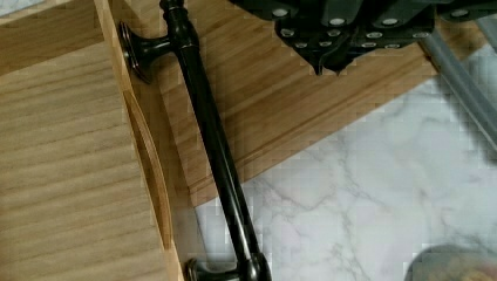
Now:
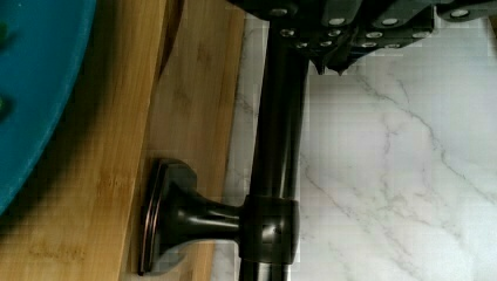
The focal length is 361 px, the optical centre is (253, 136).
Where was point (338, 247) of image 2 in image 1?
out of view
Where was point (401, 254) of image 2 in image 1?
out of view
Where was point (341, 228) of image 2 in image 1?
out of view
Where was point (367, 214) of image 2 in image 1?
out of view
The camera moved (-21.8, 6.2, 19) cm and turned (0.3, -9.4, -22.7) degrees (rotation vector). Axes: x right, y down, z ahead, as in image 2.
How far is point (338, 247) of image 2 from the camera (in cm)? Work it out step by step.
Match in image 1: out of view, so can't triangulate
Depth by eye ≈ 22.3 cm
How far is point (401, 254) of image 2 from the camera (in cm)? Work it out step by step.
Match in image 1: out of view, so can't triangulate
Depth by eye ≈ 21.7 cm
